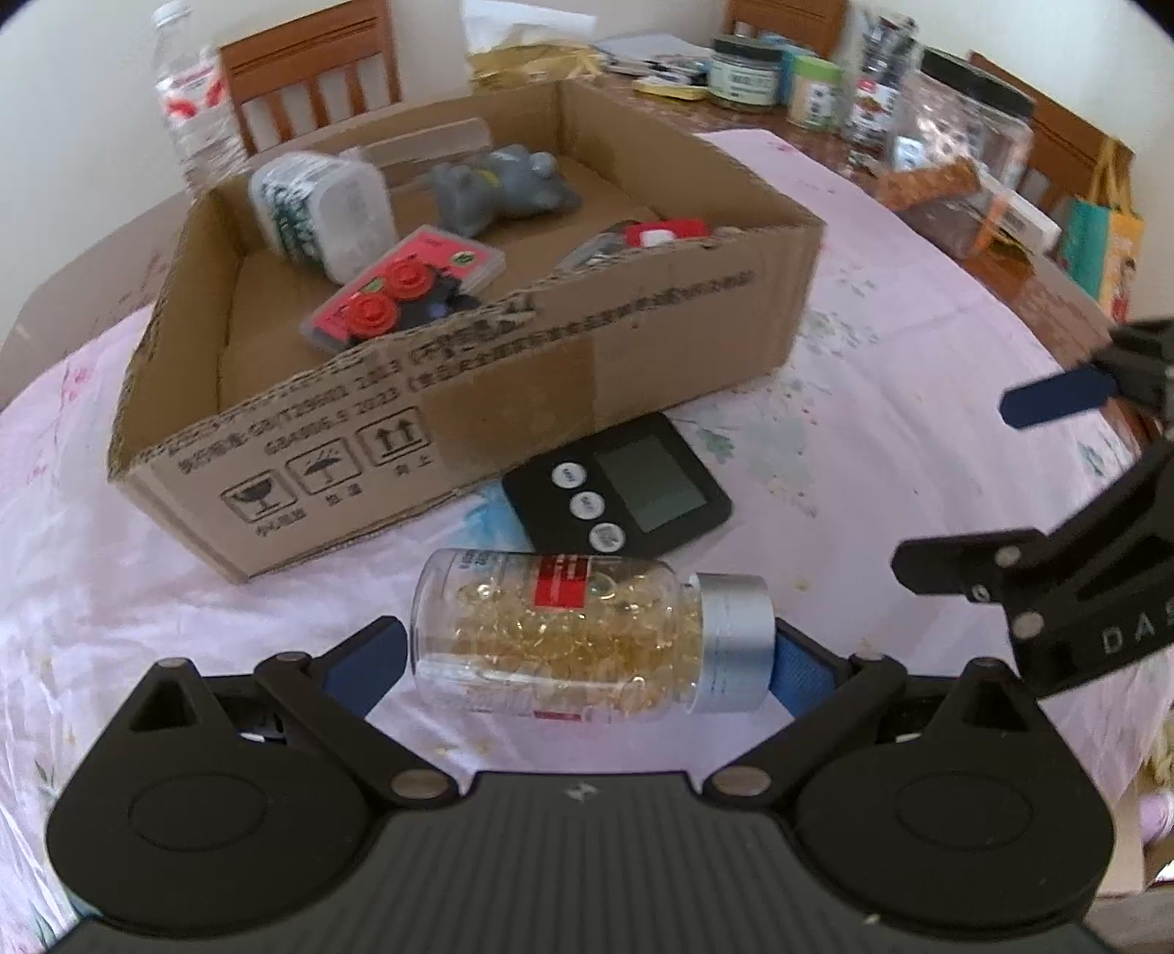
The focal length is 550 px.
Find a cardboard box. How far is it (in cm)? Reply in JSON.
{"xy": [266, 452], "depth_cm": 13.6}
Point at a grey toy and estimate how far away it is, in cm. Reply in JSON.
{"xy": [503, 183], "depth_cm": 24.7}
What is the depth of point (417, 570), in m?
0.181
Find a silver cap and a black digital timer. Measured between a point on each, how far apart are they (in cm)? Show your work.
Silver cap: pixel (735, 604), depth ~ 12.6 cm
Black digital timer: pixel (629, 488), depth ~ 18.8 cm
Difference across the image ~ 3.5 cm
Depth difference = 18.8 - 12.6 = 6.2 cm
Total distance = sqrt(difference across the image**2 + depth difference**2) = sqrt(3.5**2 + 6.2**2) = 7.1 cm
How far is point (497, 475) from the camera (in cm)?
19.5
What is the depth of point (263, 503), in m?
0.150
